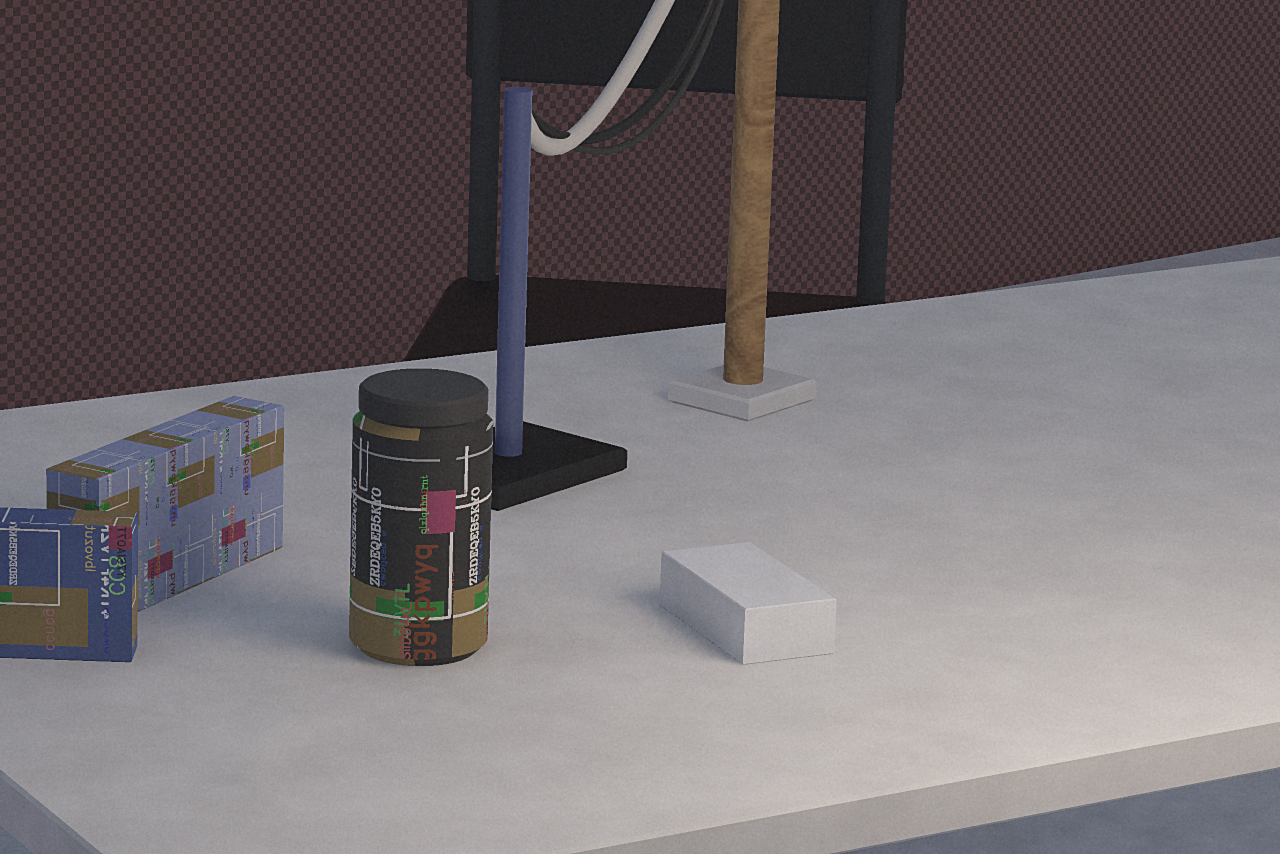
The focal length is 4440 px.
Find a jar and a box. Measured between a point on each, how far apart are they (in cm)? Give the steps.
Jar: pixel (420, 517), depth ≈ 235.3 cm
Box: pixel (188, 492), depth ≈ 247.5 cm
Difference in the image plane ≈ 13.6 cm
Depth difference = 247.5 - 235.3 = 12.2 cm
Distance = sqrt(difference in the image plane^2 + depth difference^2) = sqrt(13.6^2 + 12.2^2) = 18.3 cm
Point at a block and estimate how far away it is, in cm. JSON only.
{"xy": [748, 603], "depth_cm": 240.2}
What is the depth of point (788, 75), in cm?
424.0
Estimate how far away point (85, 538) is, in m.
2.35
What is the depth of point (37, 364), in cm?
523.3
